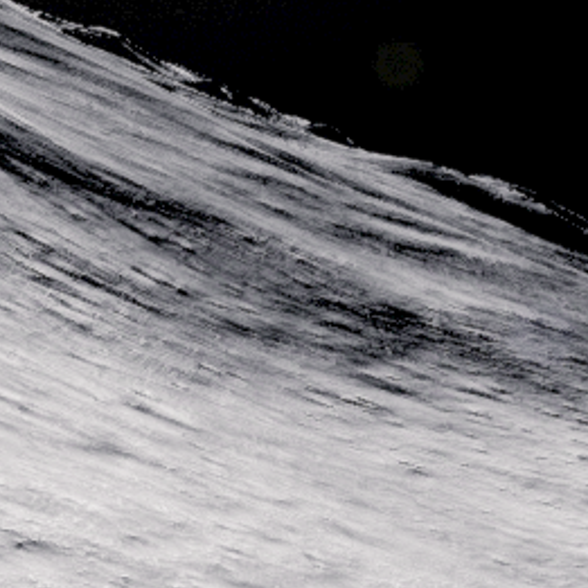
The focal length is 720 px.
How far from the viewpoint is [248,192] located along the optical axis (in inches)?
2490

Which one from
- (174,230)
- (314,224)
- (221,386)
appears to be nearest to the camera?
(221,386)

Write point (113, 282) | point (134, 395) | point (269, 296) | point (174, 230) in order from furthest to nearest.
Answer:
point (174, 230) → point (269, 296) → point (113, 282) → point (134, 395)

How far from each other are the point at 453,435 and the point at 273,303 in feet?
40.3

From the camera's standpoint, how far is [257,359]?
25.8 m

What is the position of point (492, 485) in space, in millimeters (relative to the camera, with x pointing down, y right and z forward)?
(5343, 5658, 20588)

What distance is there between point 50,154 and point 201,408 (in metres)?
26.7

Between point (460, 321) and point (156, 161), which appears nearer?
point (460, 321)

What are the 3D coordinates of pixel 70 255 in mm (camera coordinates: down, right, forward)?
(-1552, -7446, 27747)

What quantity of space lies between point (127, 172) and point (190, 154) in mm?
24846

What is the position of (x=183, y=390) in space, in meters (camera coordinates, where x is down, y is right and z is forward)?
(2.20, -2.43, 19.04)

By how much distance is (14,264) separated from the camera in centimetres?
2389

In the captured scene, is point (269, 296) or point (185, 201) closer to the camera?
point (269, 296)

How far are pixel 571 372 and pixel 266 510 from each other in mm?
34578

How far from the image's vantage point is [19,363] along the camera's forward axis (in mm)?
15175

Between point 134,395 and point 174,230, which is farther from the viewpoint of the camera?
point 174,230

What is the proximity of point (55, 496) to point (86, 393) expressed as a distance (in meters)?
5.47

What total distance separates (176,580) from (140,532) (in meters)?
1.15

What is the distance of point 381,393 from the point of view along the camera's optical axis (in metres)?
27.7

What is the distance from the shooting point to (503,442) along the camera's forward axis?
86.1 feet

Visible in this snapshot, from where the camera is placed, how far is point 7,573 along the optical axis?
25.0 feet

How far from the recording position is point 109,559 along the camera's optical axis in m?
8.67

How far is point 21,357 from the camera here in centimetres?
1575
